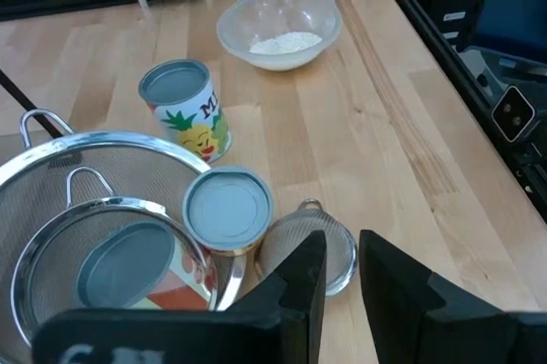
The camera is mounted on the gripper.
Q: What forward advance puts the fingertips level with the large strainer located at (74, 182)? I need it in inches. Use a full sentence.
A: The large strainer located at (74, 182) lies ahead of the gripper tips, along the gripper axis, by 4.6 in.
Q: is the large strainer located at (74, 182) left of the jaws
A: Yes
